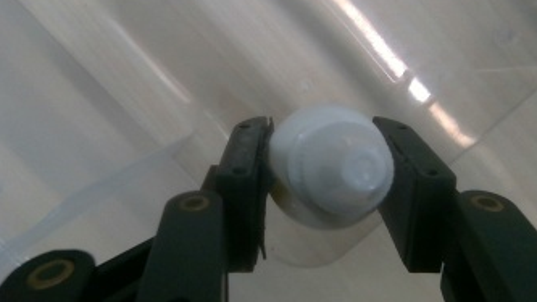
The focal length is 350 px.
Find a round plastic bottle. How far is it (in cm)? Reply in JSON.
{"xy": [331, 155], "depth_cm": 7.7}
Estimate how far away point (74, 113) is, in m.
0.166
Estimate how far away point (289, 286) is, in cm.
17.8
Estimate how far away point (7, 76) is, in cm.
16.4
